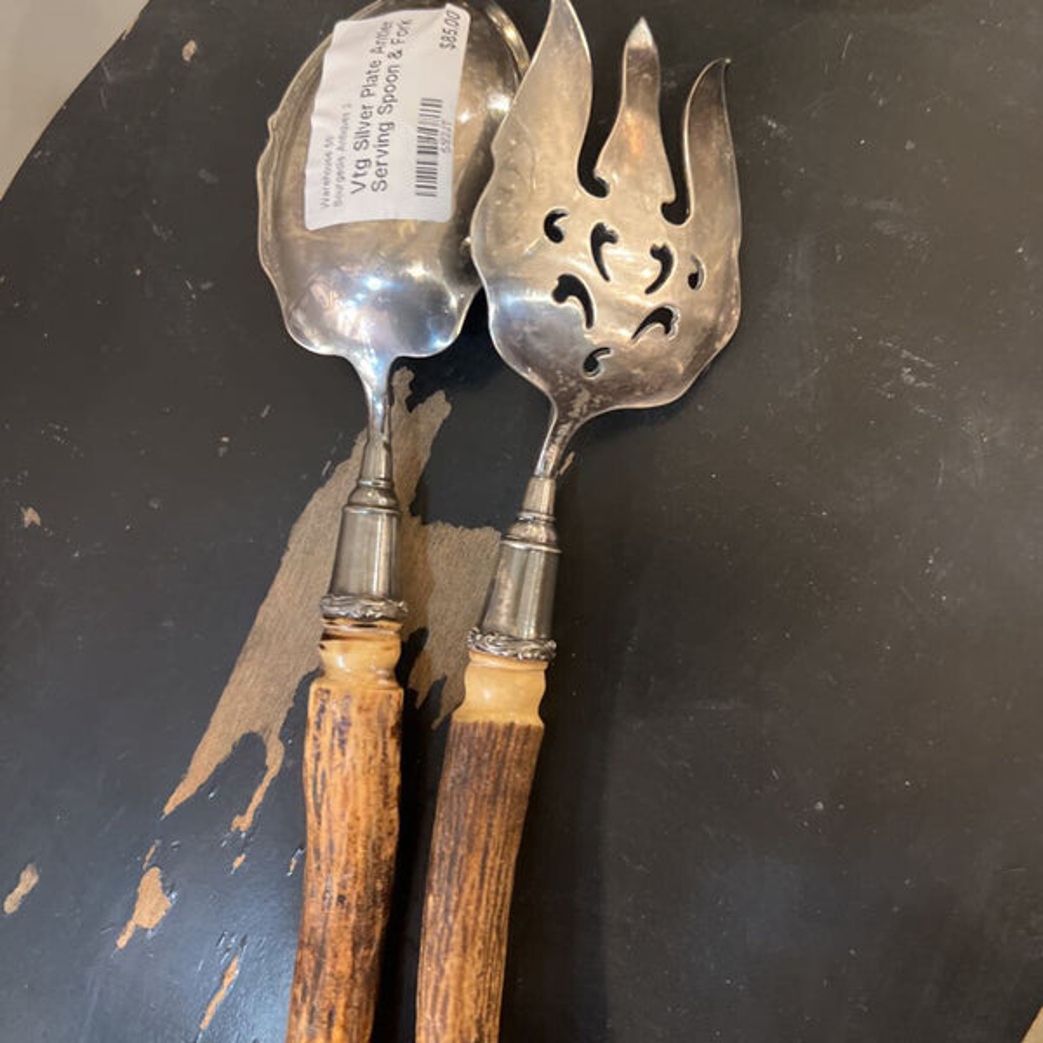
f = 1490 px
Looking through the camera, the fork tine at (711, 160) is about three hundred eighty-seven millimetres away.
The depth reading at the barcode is three hundred eighty-five millimetres.
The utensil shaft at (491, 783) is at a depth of three hundred fifty-eight millimetres.
